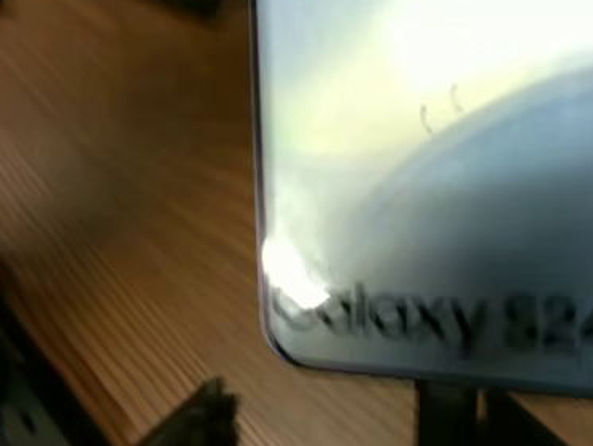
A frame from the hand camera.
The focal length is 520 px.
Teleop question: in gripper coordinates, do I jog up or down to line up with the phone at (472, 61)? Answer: Up
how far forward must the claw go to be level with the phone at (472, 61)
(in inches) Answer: Approx. 0.8 in
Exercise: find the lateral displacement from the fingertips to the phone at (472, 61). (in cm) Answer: Right 1.8 cm
